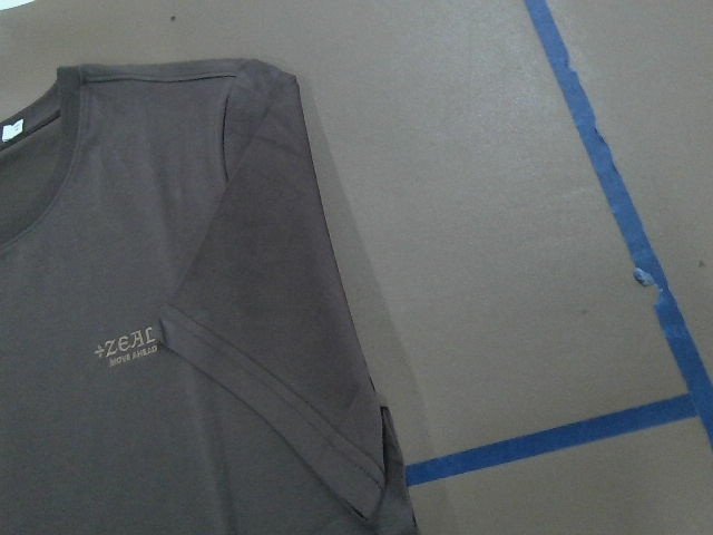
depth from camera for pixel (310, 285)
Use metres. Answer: Approx. 0.291 metres.
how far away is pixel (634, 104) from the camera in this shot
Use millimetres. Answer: Approx. 257 millimetres.
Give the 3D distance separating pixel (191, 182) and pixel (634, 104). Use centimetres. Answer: Approx. 25.6 centimetres.
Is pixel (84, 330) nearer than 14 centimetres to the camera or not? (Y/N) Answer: N.
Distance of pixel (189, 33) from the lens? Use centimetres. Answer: Approx. 35.1 centimetres.
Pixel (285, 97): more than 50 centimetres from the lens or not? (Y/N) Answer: N.
